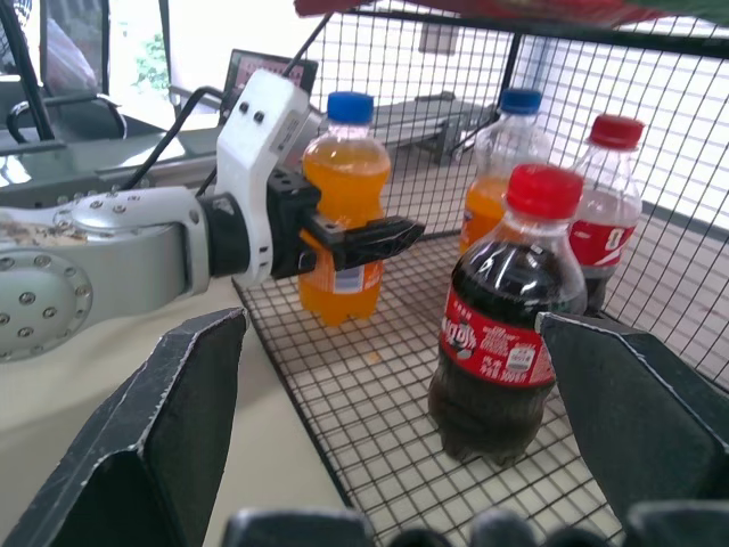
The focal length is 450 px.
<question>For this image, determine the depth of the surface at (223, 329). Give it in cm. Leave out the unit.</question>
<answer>8.8</answer>
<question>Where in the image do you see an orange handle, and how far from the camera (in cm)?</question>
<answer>not in this picture</answer>
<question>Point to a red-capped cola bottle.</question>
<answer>(501, 342)</answer>
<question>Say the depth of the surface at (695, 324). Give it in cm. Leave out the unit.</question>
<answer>38.4</answer>
